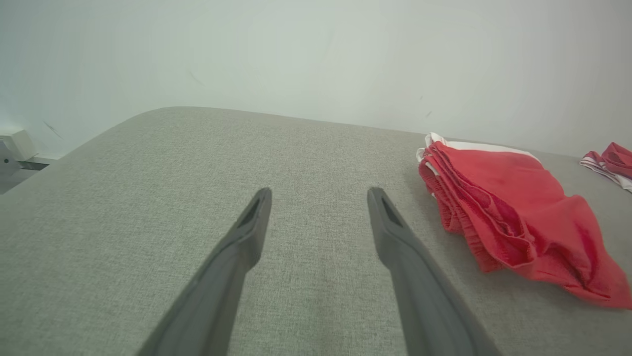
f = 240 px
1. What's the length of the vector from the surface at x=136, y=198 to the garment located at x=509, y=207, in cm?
33.2
